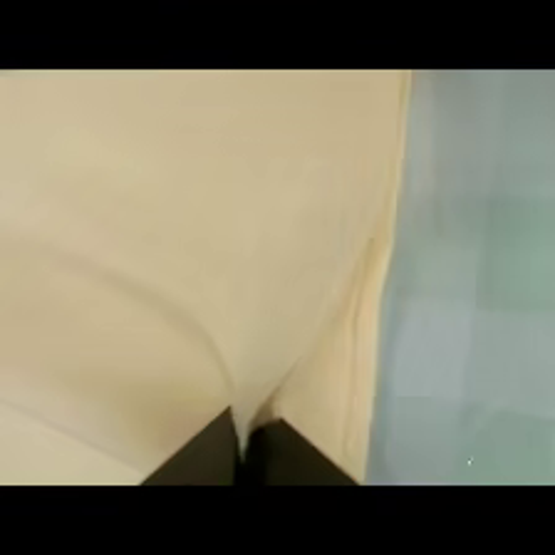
(1) In this picture, how far from the camera is the spot at (424, 397) (inches)?
Solution: Approximately 9.4 inches.
(2) How far into the scene is the spot at (154, 459), counting from the camera (inches)?
Solution: I'd say 10.0 inches.
(3) Between the spot at (273, 432) and the spot at (395, 320), which is further from where the shot was taken?
Solution: Looks like the spot at (395, 320).
(4) Find the distance between the spot at (476, 102) and the camera. Use inches.
Solution: About 7.6 inches.
(5) From the viewpoint of this shot, is the spot at (509, 313) under 19 inches away? Reply YES or NO.
Solution: YES
(6) What distance separates the spot at (179, 459) from the camera (inches)?
Solution: Around 5.7 inches.
(7) Kindly provide the distance between the spot at (509, 313) and the spot at (273, 432). Use inches.
Solution: Best guess: 4.3 inches.
